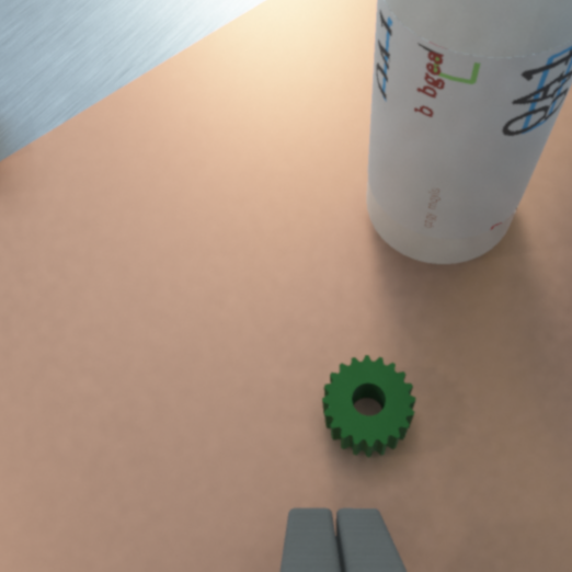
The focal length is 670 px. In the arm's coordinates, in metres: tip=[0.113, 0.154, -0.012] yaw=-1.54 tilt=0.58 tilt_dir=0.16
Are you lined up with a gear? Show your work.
Gear: at (376, 389)
Where the gripper would land: (335, 561)
Offset right in the image: about 0.011 m
Offset up in the image: about 0.040 m
Image right, in the arm's axes = (cos(yaw), sin(yaw)) = (cos(-1.54), sin(-1.54)) = (0.031, -1.000)
Image up, in the arm's axes = (-sin(yaw), cos(yaw)) = (1.000, 0.031)
Move = offset right * image right + offset up * image up = 0.011 * (0.031, -1.000) + 0.040 * (1.000, 0.031) = (0.040, -0.010) m
New position = tip + move = (0.113, 0.154) + (0.040, -0.010) = (0.153, 0.144) m
Distance to move = sqrt(0.040^2 + (-0.010)^2) = 0.041 m
Lined up (within 0.02 m)? 0.041 >= 0.02, so no
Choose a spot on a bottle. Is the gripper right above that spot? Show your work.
Bottle: at (468, 103)
Where the gripper would land: (335, 561)
Offset right in the image: about 0.029 m
Offset up in the image: about 0.080 m
Image right, in the arm's axes = (cos(yaw), sin(yaw)) = (cos(-1.54), sin(-1.54)) = (0.031, -1.000)
Image up, in the arm's axes = (-sin(yaw), cos(yaw)) = (1.000, 0.031)
Move = offset right * image right + offset up * image up = 0.029 * (0.031, -1.000) + 0.080 * (1.000, 0.031) = (0.081, -0.027) m
New position = tip + move = (0.113, 0.154) + (0.081, -0.027) = (0.194, 0.127) m
Distance to move = sqrt(0.081^2 + (-0.027)^2) = 0.085 m
Lined up (within 0.02 m)? 0.085 >= 0.02, so no
